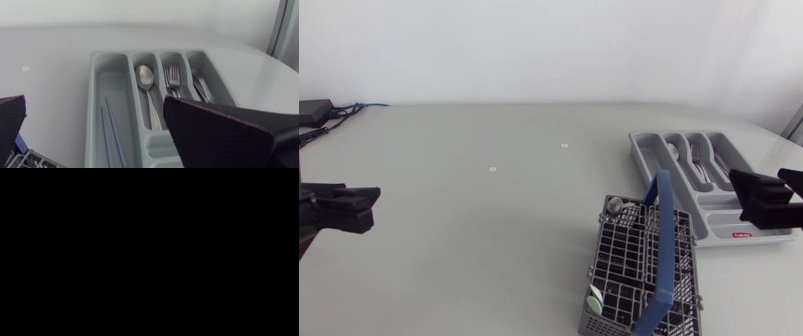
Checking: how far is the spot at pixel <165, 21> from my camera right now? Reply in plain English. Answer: It's roughly 0.812 m from the lens.
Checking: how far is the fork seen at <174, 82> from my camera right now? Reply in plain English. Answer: It's roughly 0.523 m from the lens.
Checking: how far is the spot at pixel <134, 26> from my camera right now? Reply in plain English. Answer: It's roughly 0.783 m from the lens.
